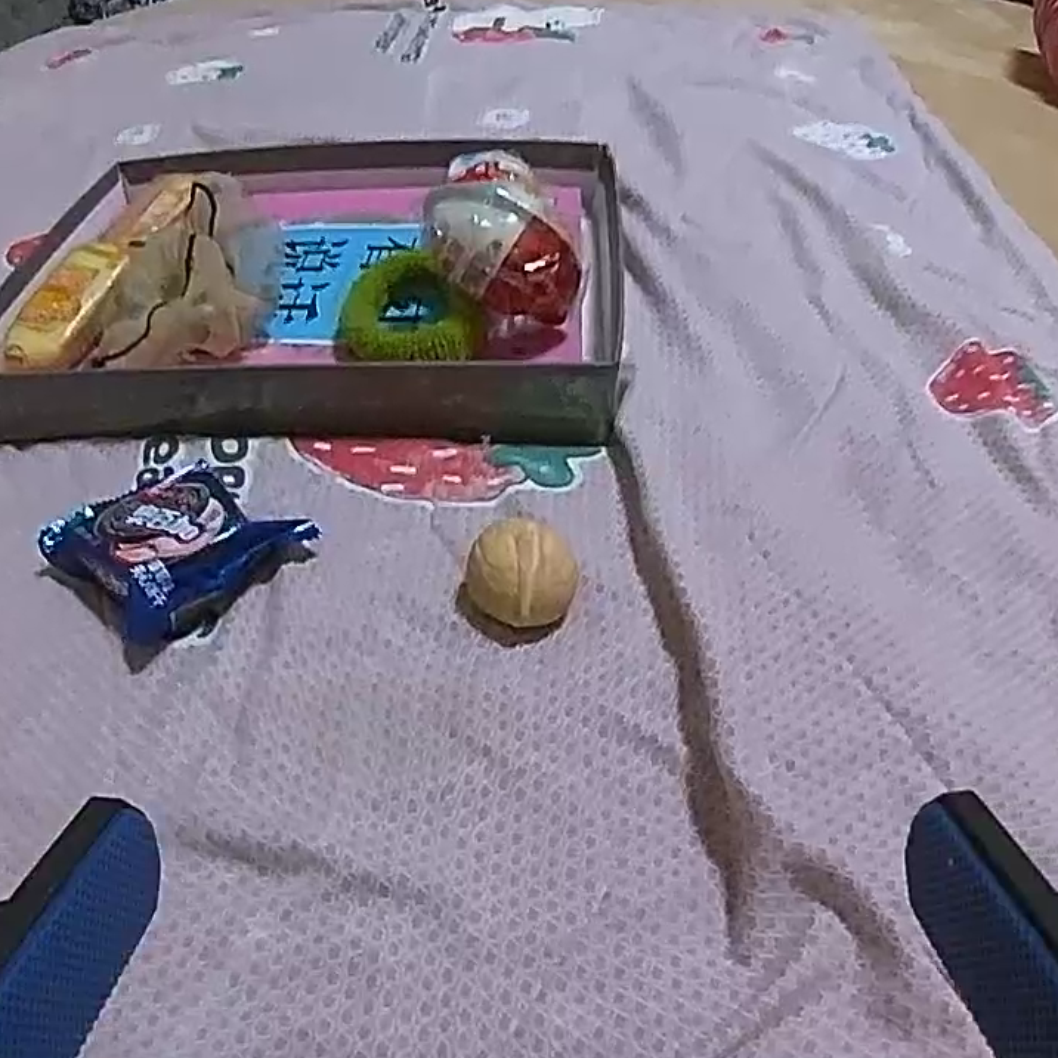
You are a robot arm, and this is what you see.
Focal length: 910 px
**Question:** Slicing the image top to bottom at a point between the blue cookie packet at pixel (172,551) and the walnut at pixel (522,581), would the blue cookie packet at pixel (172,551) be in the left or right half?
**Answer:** Left.

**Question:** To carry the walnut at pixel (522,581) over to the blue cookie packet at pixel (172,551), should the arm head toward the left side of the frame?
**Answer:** Yes.

